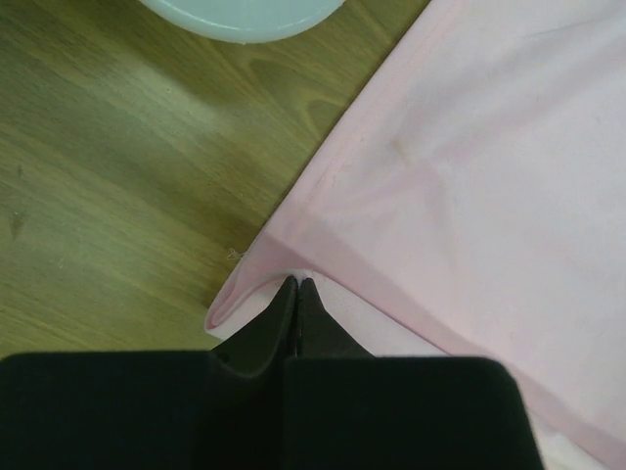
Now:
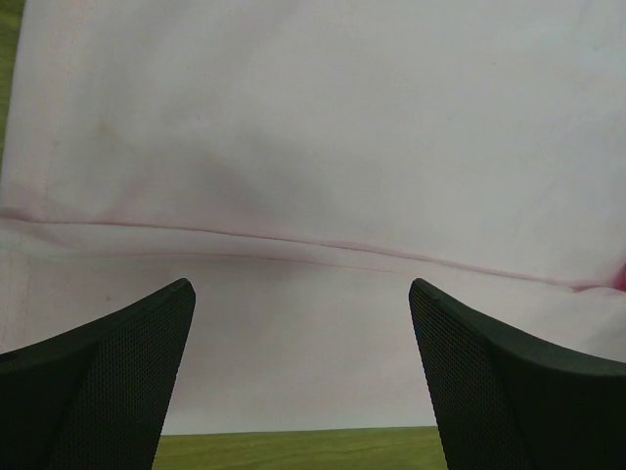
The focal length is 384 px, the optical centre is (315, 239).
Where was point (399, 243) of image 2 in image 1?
[523, 282]
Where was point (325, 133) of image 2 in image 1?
[513, 180]
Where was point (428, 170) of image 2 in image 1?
[565, 238]
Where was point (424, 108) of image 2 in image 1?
[581, 192]
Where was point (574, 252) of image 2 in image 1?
out of view
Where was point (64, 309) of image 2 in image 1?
[300, 225]
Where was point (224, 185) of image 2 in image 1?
[437, 187]
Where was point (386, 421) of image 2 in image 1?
hidden
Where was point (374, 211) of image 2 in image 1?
[517, 251]
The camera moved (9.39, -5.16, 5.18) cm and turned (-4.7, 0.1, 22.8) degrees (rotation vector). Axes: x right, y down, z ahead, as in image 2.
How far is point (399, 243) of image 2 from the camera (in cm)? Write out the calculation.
In image 1: (523, 282)
Lens distortion: small
With the camera's turn undone = (523, 282) rotated by (4.7, -0.1, -22.8) degrees = (517, 167)
Parallax in x = 517 − 399 = 118 px
Pixels from centre = 517 − 315 = 202 px
Depth = (focal length × move right − pixels from centre × move ahead) / parallax = (384 × 9.39 − 202 × 5.18) / 118 = (3605.76 − 1046.36) / 118 = 2559.4 / 118 = 21.7 cm
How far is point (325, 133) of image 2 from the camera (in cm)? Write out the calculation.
In image 1: (513, 180)
Lens distortion: small
With the camera's turn undone = (513, 180) rotated by (4.7, -0.1, -22.8) degrees = (471, 74)
Parallax in x = 471 − 325 = 146 px
Pixels from centre = 471 − 315 = 156 px
Depth = (focal length × move right − pixels from centre × move ahead) / parallax = (384 × 9.39 − 156 × 5.18) / 146 = (3605.76 − 808.08) / 146 = 2797.68 / 146 = 19.2 cm
